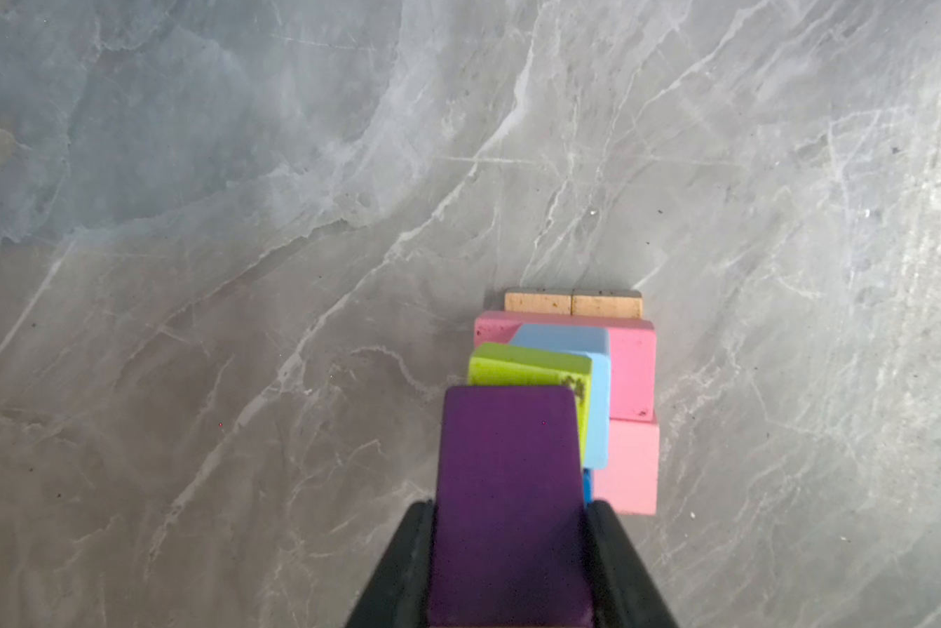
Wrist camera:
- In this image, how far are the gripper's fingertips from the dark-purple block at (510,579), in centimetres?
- Distance is 1.0 cm.
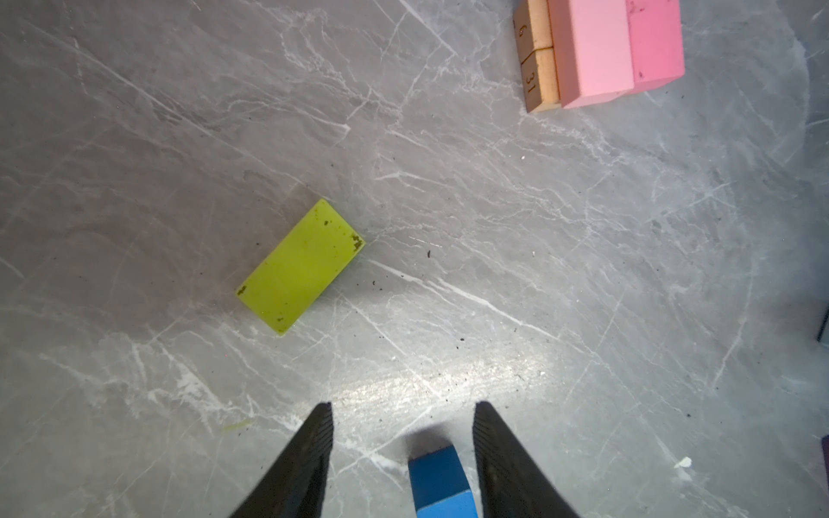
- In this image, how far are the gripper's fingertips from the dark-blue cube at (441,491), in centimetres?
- Distance is 8.9 cm.
